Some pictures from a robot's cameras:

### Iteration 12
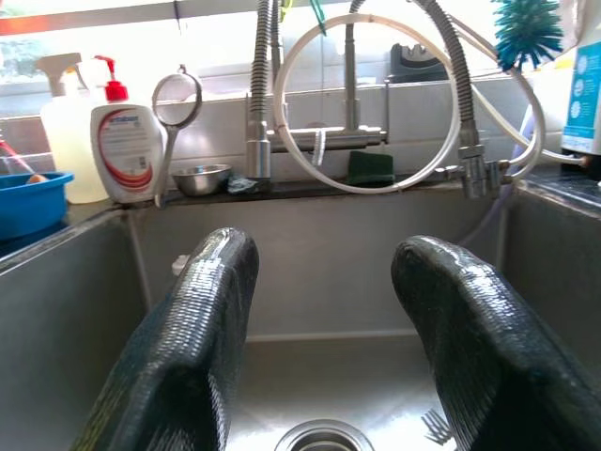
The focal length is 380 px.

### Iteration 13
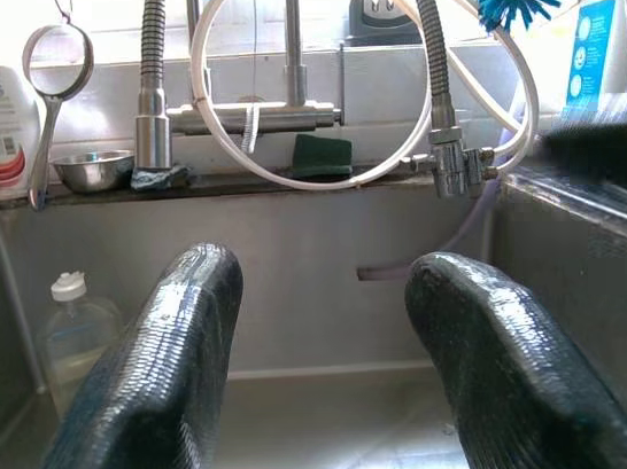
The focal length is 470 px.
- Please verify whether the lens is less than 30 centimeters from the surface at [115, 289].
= no
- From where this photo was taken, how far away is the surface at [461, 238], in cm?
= 49
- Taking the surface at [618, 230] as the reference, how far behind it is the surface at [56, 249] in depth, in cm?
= 16
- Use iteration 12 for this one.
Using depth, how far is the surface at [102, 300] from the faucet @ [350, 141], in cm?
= 37
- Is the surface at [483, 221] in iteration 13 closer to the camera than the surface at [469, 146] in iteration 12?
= no
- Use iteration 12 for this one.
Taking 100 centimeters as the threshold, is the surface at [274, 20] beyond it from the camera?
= no
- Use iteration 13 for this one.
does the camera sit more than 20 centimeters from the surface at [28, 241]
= yes
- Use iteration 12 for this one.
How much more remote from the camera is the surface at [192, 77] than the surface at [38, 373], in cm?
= 17
